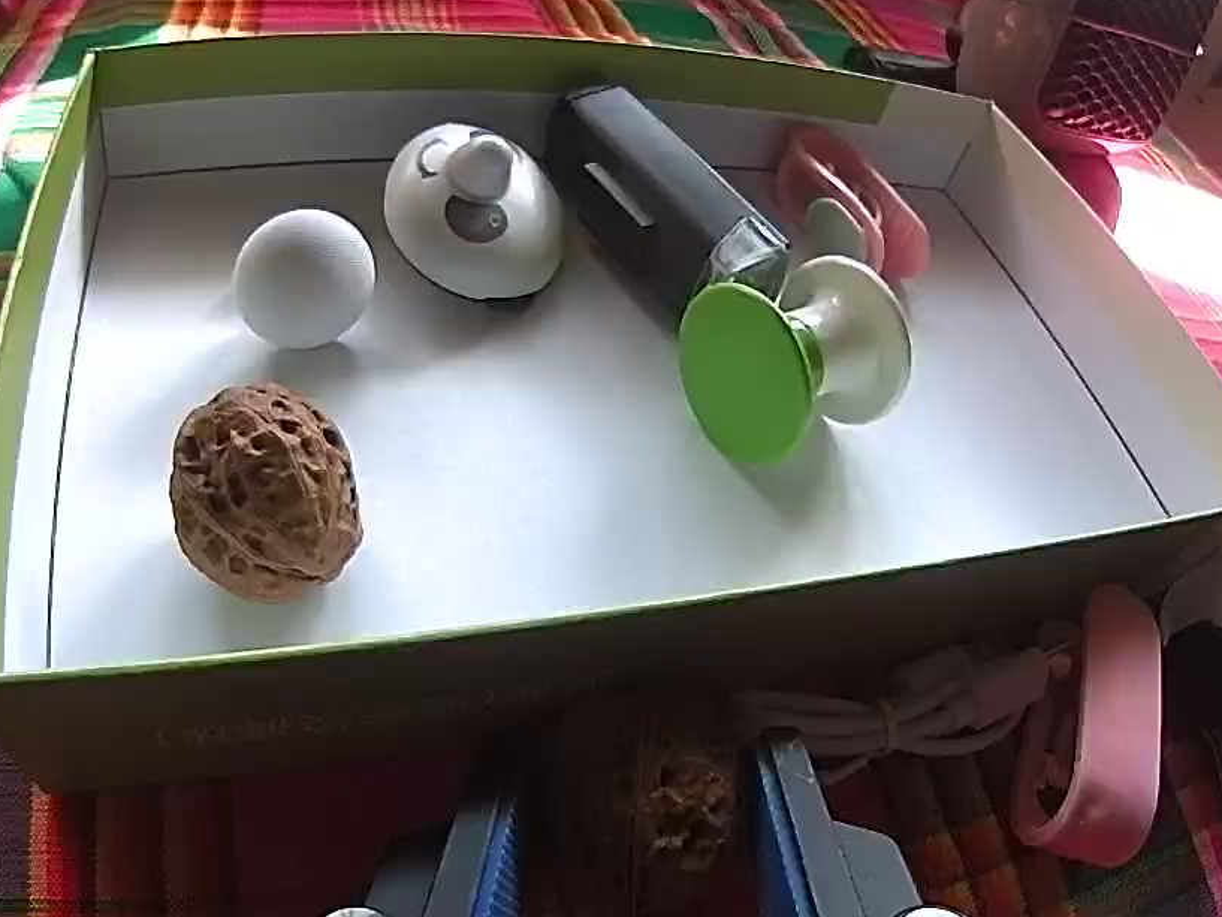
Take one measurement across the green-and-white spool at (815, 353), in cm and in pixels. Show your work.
True span ≈ 4.3 cm
Edge pixels: (684, 387), (910, 330)
Apparent span = sqrt((910 - 684)^2 + (387 - 330)^2) = 233 px
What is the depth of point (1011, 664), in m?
0.14
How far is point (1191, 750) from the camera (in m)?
0.16
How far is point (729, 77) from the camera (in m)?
0.21
